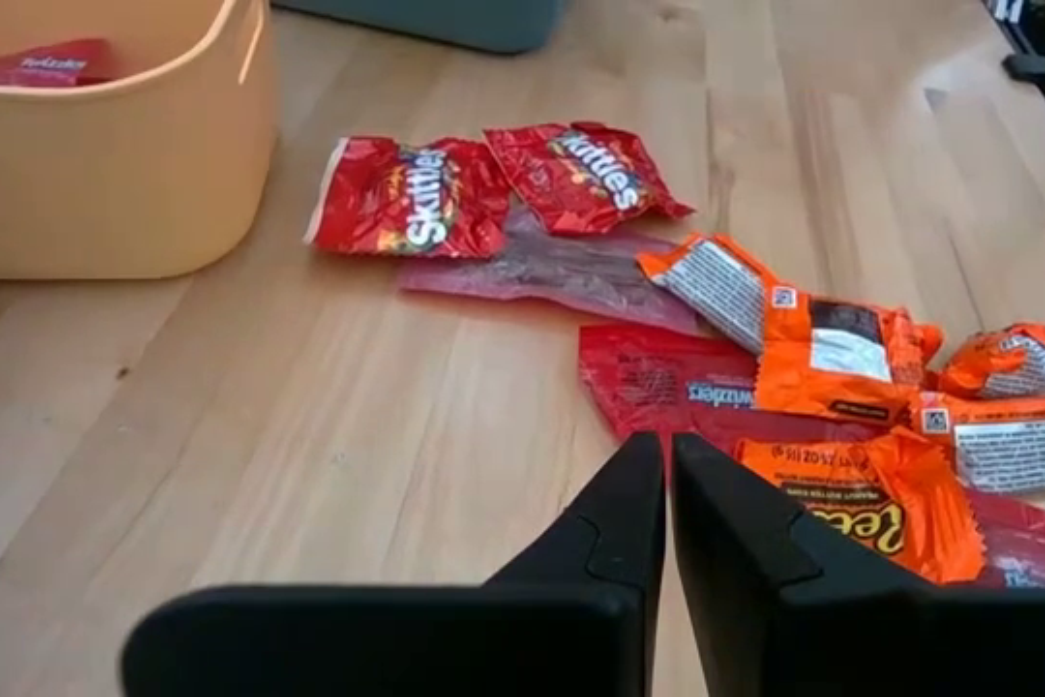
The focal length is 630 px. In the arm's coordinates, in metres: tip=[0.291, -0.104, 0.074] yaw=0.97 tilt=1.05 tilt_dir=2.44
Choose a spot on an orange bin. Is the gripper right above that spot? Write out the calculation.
Orange bin: at (130, 157)
Going straight down, the gripper lands at: (600, 613)
Offset right in the picture ≈ -0.142 m
Offset up in the picture ≈ 0.094 m
Picture right, in the arm's axes = (cos(yaw), sin(yaw)) = (cos(0.97), sin(0.97)) = (0.565, 0.825)
Picture up, in the arm's axes = (-sin(yaw), cos(yaw)) = (-0.825, 0.565)
Move = offset right · picture right + offset up · picture up = -0.142 · (0.565, 0.825) + 0.094 · (-0.825, 0.565) = (-0.158, -0.064) m
New position = tip + move = (0.291, -0.104) + (-0.158, -0.064) = (0.133, -0.168) m
Length of the move = √((-0.158)² + (-0.064)²) = 0.170 m
Lined up (within 0.02 m)? 0.170 ≥ 0.02, so no
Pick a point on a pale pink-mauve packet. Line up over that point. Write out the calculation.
Pale pink-mauve packet: at (573, 272)
Going straight down, the gripper lands at: (600, 613)
Offset right in the picture ≈ -0.015 m
Offset up in the picture ≈ 0.123 m
Picture right, in the arm's axes = (cos(yaw), sin(yaw)) = (cos(0.97), sin(0.97)) = (0.565, 0.825)
Picture up, in the arm's axes = (-sin(yaw), cos(yaw)) = (-0.825, 0.565)
Move = offset right · picture right + offset up · picture up = -0.015 · (0.565, 0.825) + 0.123 · (-0.825, 0.565) = (-0.110, 0.057) m
New position = tip + move = (0.291, -0.104) + (-0.110, 0.057) = (0.181, -0.047) m
Length of the move = √((-0.110)² + 0.057²) = 0.124 m
Lined up already (within 0.02 m)? 0.124 ≥ 0.02, so no
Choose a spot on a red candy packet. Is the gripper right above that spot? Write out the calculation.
Red candy packet: at (413, 202)
Going straight down, the gripper lands at: (600, 613)
Offset right in the picture ≈ -0.079 m
Offset up in the picture ≈ 0.144 m
Picture right, in the arm's axes = (cos(yaw), sin(yaw)) = (cos(0.97), sin(0.97)) = (0.565, 0.825)
Picture up, in the arm's axes = (-sin(yaw), cos(yaw)) = (-0.825, 0.565)
Move = offset right · picture right + offset up · picture up = -0.079 · (0.565, 0.825) + 0.144 · (-0.825, 0.565) = (-0.163, 0.016) m
New position = tip + move = (0.291, -0.104) + (-0.163, 0.016) = (0.128, -0.088) m
Length of the move = √((-0.163)² + 0.016²) = 0.164 m
Lined up (within 0.02 m)? 0.164 ≥ 0.02, so no
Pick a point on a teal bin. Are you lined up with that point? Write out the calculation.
Teal bin: at (521, 35)
Going straight down, the gripper lands at: (600, 613)
Offset right in the picture ≈ -0.052 m
Offset up in the picture ≈ 0.285 m
Picture right, in the arm's axes = (cos(yaw), sin(yaw)) = (cos(0.97), sin(0.97)) = (0.565, 0.825)
Picture up, in the arm's axes = (-sin(yaw), cos(yaw)) = (-0.825, 0.565)
Move = offset right · picture right + offset up · picture up = -0.052 · (0.565, 0.825) + 0.285 · (-0.825, 0.565) = (-0.265, 0.118) m
New position = tip + move = (0.291, -0.104) + (-0.265, 0.118) = (0.026, 0.014) m
Length of the move = √((-0.265)² + 0.118²) = 0.290 m
Lined up (within 0.02 m)? 0.290 ≥ 0.02, so no
